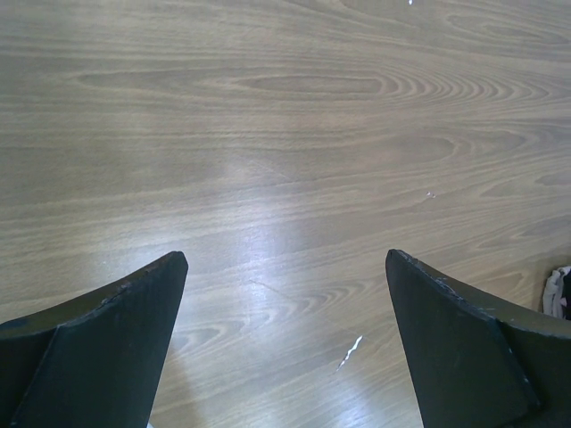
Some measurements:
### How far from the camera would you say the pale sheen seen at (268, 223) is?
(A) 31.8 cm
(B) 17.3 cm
A

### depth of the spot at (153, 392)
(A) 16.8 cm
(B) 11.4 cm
B

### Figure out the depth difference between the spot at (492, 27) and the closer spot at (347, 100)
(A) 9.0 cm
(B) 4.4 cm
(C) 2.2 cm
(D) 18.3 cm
A

